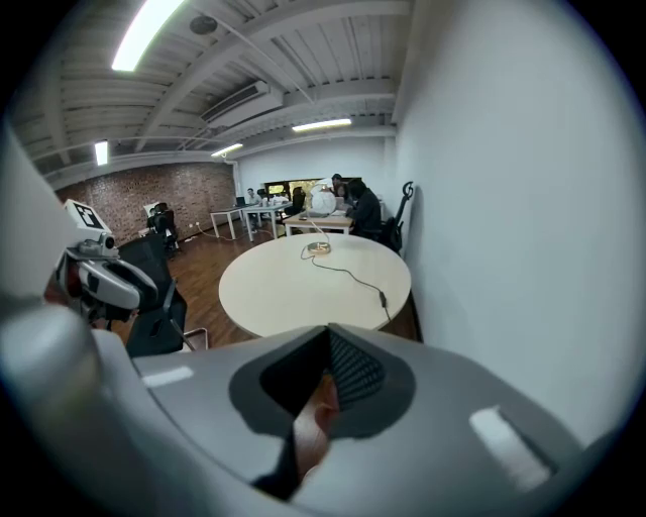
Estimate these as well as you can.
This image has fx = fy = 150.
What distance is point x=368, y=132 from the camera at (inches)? 115.3 inches.
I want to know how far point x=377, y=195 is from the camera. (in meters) 3.807 meters.
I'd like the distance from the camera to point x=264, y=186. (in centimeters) 475.9 centimeters.
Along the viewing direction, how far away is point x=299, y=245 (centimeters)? 100.9 centimeters.
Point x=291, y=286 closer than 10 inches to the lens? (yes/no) No.
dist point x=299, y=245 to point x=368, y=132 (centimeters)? 354.4 centimeters.
